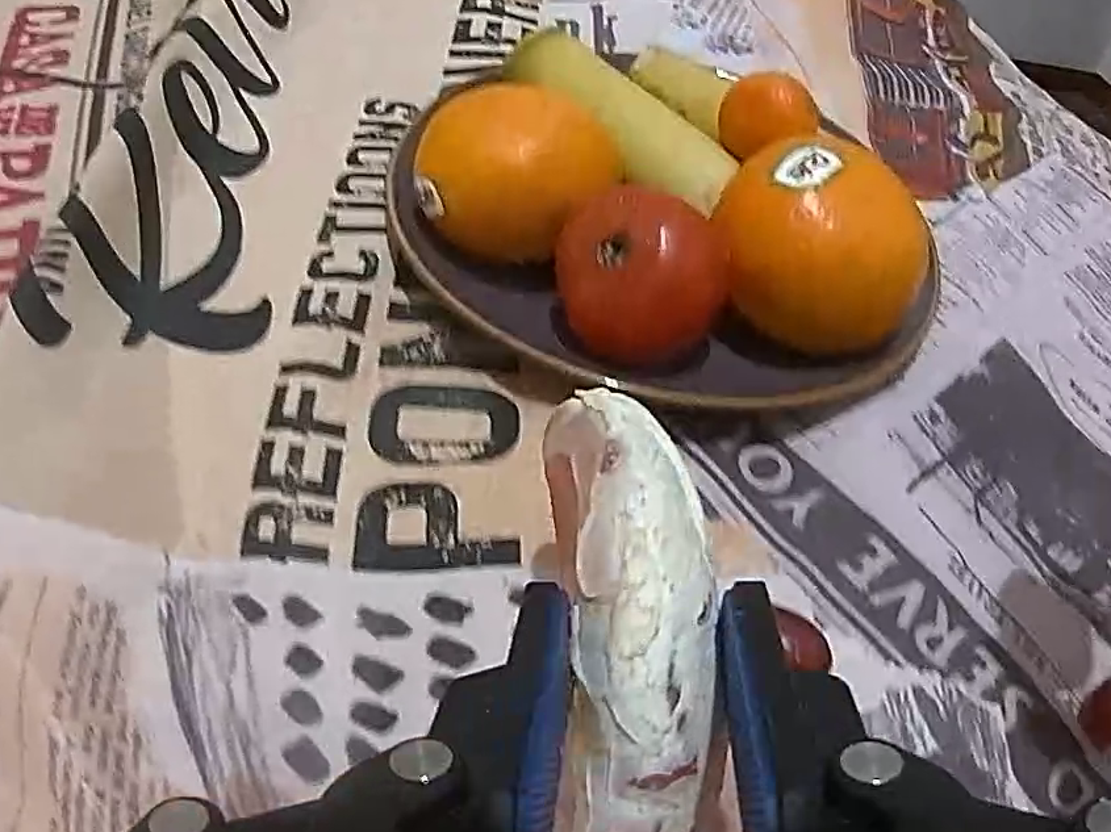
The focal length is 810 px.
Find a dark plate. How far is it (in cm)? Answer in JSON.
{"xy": [782, 388], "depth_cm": 22.3}
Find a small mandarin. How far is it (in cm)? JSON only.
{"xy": [769, 112], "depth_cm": 24.7}
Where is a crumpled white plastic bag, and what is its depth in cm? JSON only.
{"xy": [638, 530], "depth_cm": 11.7}
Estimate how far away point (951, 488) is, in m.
0.226
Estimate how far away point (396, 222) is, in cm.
23.1
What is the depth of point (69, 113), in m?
0.251
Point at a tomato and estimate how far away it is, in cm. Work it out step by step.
Position in the image: (640, 274)
Endpoints: (633, 183), (651, 369)
Span in pixels = sqrt((651 - 633)^2 + (369 - 183)^2) = 187 px
Actual span ≈ 5.0 cm
Distance from the camera = focal length * actual span / span in pixels = 810 * 5.0 / 187 = 21.7 cm
